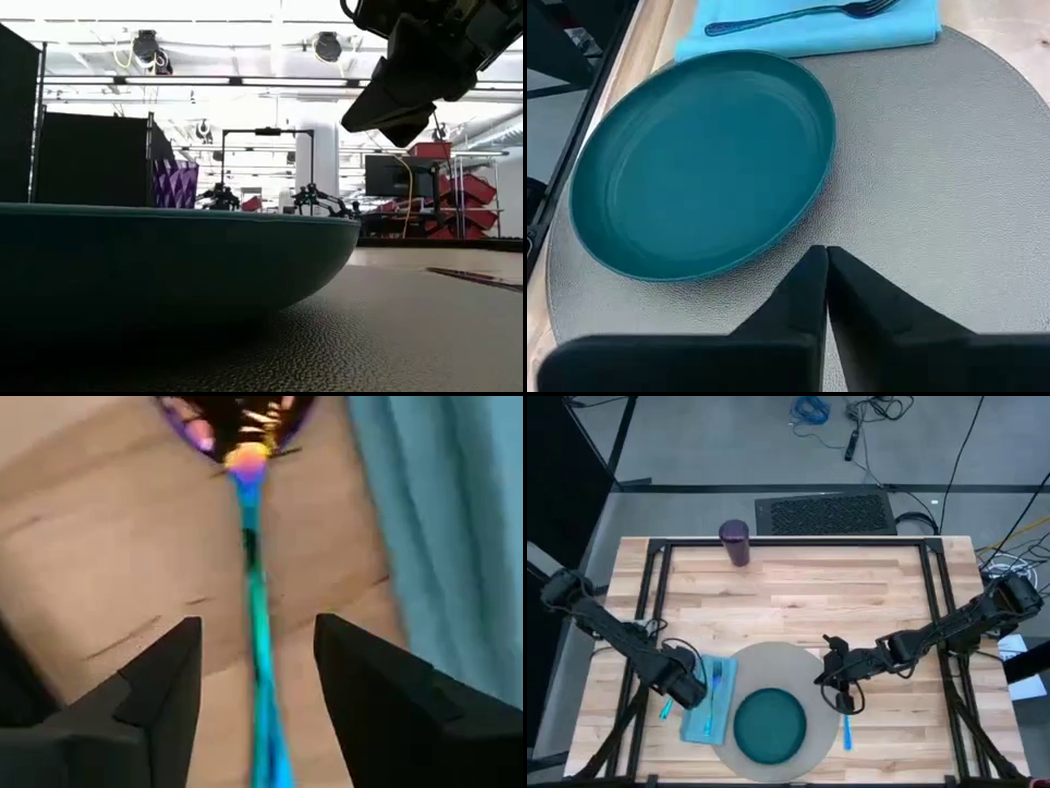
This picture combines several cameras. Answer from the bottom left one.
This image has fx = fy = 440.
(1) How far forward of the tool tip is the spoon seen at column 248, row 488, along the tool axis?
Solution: 2.6 centimeters
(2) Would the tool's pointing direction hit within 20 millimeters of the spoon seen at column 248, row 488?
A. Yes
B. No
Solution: B. No
